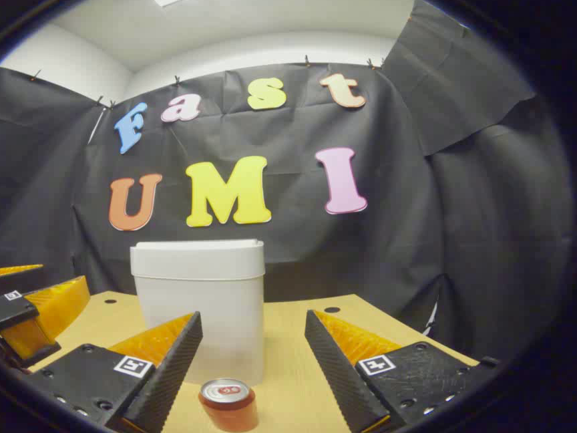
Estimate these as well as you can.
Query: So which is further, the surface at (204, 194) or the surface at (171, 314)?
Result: surface at (204, 194)
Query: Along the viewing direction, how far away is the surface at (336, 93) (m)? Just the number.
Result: 0.858
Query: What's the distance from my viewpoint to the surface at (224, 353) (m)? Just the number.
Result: 0.249
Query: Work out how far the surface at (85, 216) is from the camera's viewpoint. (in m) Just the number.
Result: 0.761
